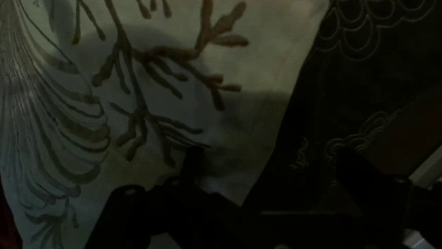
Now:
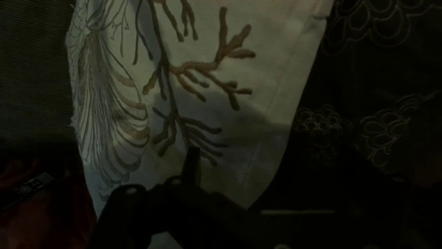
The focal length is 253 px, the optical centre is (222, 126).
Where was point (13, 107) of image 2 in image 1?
out of view
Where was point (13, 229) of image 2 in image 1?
out of view
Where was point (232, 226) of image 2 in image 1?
on the gripper
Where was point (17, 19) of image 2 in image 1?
out of view
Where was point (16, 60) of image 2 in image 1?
out of view
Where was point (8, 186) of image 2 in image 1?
out of view
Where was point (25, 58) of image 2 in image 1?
out of view
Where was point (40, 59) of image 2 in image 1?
out of view
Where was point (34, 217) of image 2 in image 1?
out of view
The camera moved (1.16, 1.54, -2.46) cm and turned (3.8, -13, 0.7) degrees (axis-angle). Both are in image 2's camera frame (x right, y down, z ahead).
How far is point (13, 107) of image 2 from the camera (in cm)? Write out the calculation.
Match in image 1: out of view, so can't triangulate
Depth ≈ 64.4 cm
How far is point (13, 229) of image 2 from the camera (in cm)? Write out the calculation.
Match in image 1: out of view, so can't triangulate
Depth ≈ 68.2 cm
